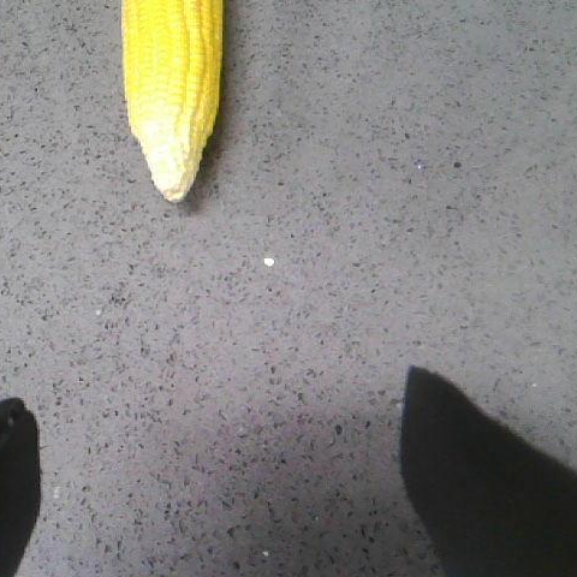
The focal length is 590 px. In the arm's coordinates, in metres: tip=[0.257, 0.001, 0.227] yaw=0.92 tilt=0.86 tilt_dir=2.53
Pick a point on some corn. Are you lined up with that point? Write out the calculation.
Corn: pixel (172, 36)
Where the gripper would land, going straight down: (241, 512)
Error right in the image ~ -0.023 m
Error up in the image ~ 0.190 m
Image right, in the arm's axes = (cos(yaw), sin(yaw)) = (cos(0.92), sin(0.92)) = (0.606, 0.796)
Image up, in the arm's axes = (-sin(yaw), cos(yaw)) = (-0.796, 0.606)
Move = error right * image right + error up * image up = -0.023 * (0.606, 0.796) + 0.190 * (-0.796, 0.606) = (-0.165, 0.097) m
New position = tip + move = (0.257, 0.001) + (-0.165, 0.097) = (0.092, 0.098) m
Length of the move = sqrt((-0.165)**2 + 0.097**2) = 0.191 m
Lined up (within 0.02 m)? 0.191 >= 0.02, so no
